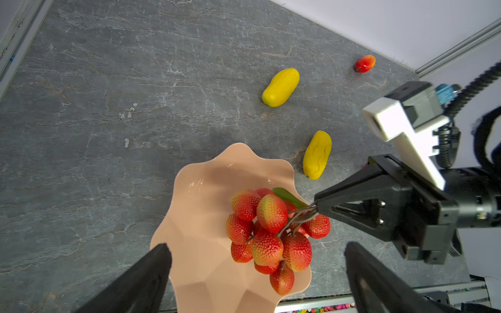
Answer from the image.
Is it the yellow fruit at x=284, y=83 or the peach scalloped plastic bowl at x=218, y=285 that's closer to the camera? The peach scalloped plastic bowl
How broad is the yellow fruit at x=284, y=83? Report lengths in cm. 5.3 cm
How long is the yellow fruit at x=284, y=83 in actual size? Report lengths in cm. 10.6 cm
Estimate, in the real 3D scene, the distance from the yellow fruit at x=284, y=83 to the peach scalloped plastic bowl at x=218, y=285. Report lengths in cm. 37.5 cm
